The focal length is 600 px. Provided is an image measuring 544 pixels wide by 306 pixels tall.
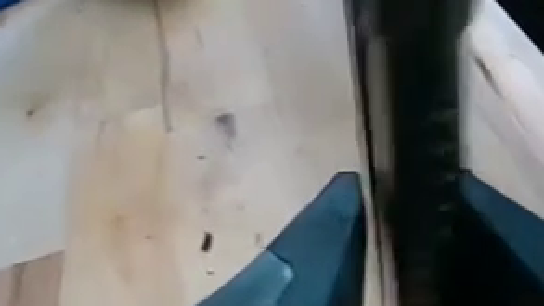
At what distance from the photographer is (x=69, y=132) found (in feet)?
0.954

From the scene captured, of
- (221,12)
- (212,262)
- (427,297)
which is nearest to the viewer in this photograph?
(427,297)

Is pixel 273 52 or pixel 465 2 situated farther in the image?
pixel 273 52

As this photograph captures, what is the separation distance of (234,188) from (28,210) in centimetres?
8.7

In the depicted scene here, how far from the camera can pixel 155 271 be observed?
228mm

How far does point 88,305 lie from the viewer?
0.741 feet

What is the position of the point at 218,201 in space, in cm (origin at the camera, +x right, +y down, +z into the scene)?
(-2.0, 1.8, 24.3)

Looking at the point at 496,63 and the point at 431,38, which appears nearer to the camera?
the point at 431,38

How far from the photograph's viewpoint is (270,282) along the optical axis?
0.069 metres

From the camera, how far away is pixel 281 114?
267 millimetres

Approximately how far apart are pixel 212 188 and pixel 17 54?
0.166 m

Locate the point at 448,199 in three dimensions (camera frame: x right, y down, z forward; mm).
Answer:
(24, 6, 78)

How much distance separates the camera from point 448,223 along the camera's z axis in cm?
8.1

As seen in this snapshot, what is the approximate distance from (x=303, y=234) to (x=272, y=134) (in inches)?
7.11

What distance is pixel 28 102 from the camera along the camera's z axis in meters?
0.313

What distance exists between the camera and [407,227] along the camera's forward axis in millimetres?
81

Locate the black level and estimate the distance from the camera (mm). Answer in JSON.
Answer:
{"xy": [400, 130], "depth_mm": 74}
